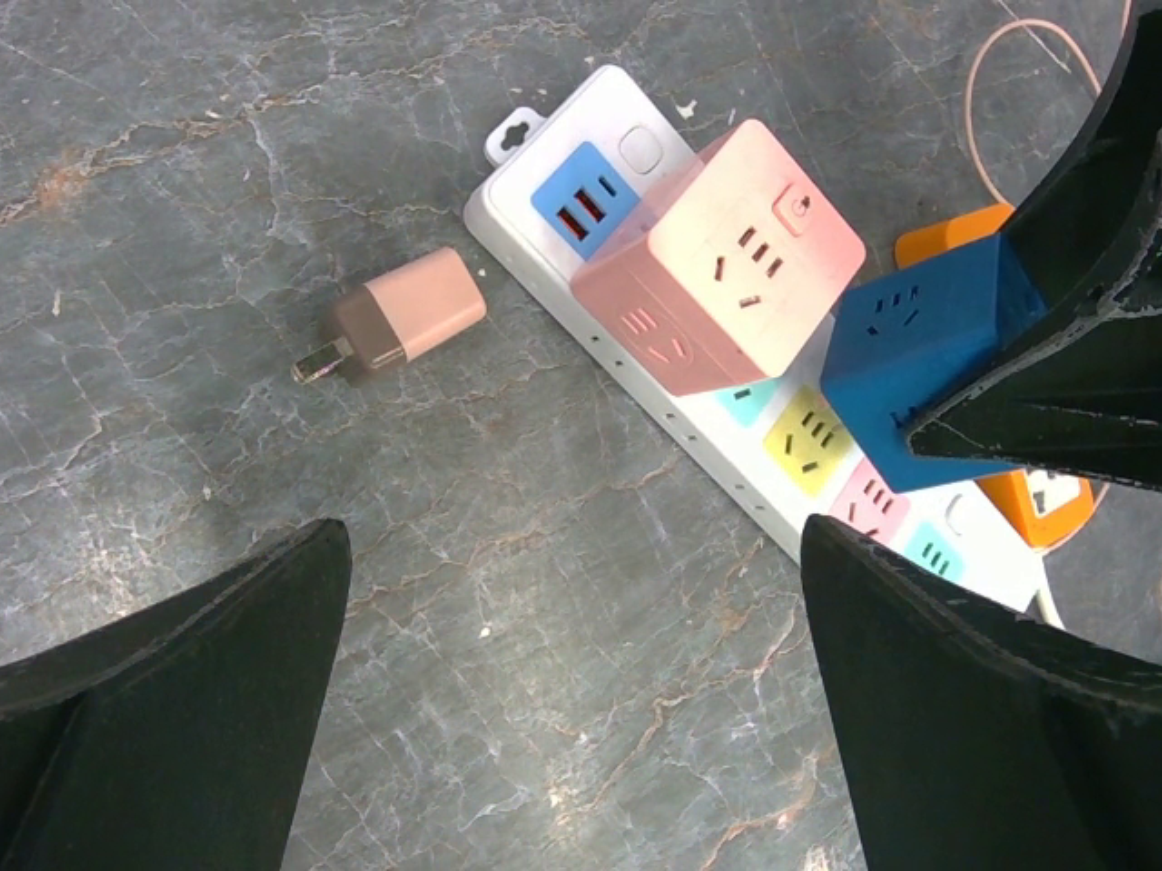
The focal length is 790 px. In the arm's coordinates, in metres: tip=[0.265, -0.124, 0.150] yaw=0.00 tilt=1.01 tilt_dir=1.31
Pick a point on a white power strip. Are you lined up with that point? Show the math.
White power strip: at (957, 536)
Spot straight below the gripper: (422, 520)
Offset right in the picture ≈ 0.228 m
Offset up in the picture ≈ -0.010 m
Picture right, in the arm's axes = (cos(yaw), sin(yaw)) = (cos(0.00), sin(0.00)) = (1.000, 0.000)
Picture up, in the arm's axes = (-sin(yaw), cos(yaw)) = (0.000, 1.000)
Move = offset right × picture right + offset up × picture up = 0.228 × (1.000, 0.000) + (-0.010) × (0.000, 1.000) = (0.228, -0.010) m
Target = tip + move = (0.265, -0.124) + (0.228, -0.010) = (0.493, -0.134) m
Length of the move = √(0.228² + (-0.010)²) = 0.228 m
Lined up (within 0.02 m)? 0.228 ≥ 0.02, so no
